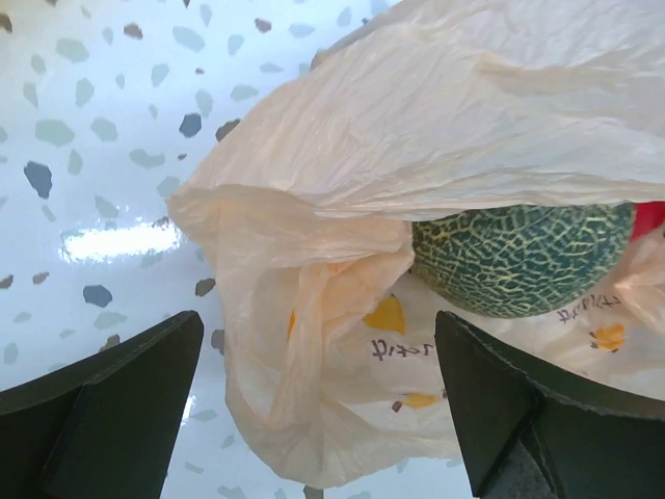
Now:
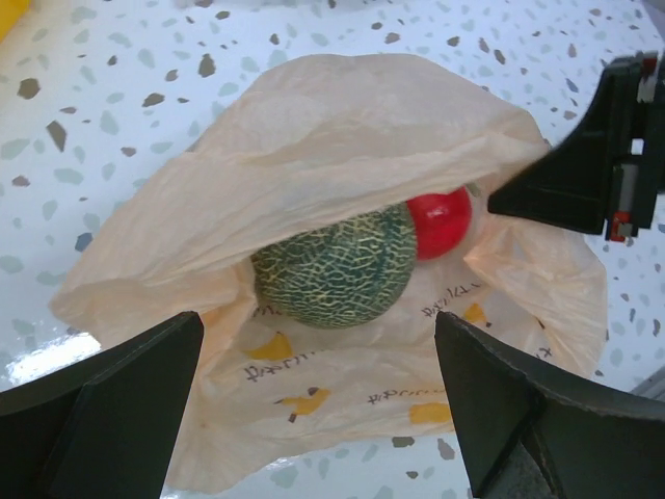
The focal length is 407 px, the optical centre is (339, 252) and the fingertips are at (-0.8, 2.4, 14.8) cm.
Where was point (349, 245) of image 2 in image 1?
[573, 222]
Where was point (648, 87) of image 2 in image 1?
out of view
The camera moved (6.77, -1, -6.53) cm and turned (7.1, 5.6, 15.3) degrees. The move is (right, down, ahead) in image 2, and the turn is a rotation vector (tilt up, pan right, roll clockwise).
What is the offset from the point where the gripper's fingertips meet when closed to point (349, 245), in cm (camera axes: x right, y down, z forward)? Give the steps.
Same point in image 1: (573, 222)
Lens distortion: small
With the camera's turn undone = (573, 222) rotated by (-7.1, -5.6, -15.3) degrees = (513, 220)
Parallax in x = 513 - 349 = 164 px
Pixels from centre = 513 - 339 = 174 px
Depth = (focal length × move right - pixels from centre × move ahead) / parallax = (407 × 6.77 - 174 × (-6.53)) / 164 = (2755.39 - (-1136.22)) / 164 = 3891.61 / 164 = 23.7 cm
Right of the camera = (x - centre x) × depth / focal length = (349 - 339) × 23.7 / 407 = 0.6 cm
Down from the camera = (y - centre y) × depth / focal length = (245 - 252) × 23.7 / 407 = -0.4 cm
From the fingertips = (right, down, depth) - fingertips = (0.6, -0.4, 23.7) - (-0.8, 2.4, 14.8) = (1.4, -2.8, 8.9) cm
Would the fingertips close on that exact spot? no
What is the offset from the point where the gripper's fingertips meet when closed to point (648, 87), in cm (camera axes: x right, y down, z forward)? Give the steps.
Same point in image 1: out of view, so can't triangulate
Depth ≈ 21.1 cm
Right of the camera ≈ 16.3 cm
Down from the camera ≈ -8.7 cm
From the fingertips = (right, down, depth) - fingertips = (16.3, -8.7, 21.1) - (-0.8, 2.4, 14.8) = (17.1, -11.1, 6.3) cm
Would the fingertips close on that exact spot? no
